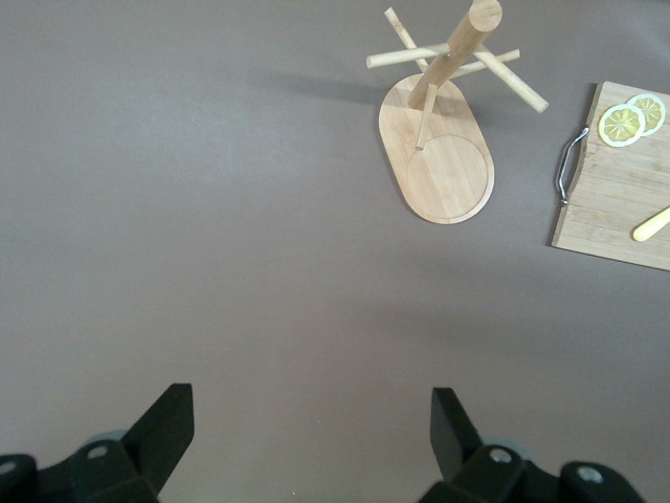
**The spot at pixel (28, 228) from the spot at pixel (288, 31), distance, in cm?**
About 49.1 centimetres apart.

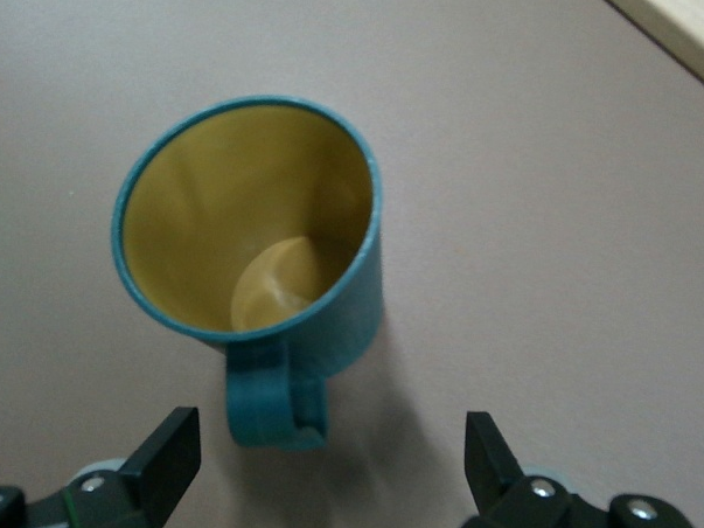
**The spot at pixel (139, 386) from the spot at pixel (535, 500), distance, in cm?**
About 18.0 centimetres apart.

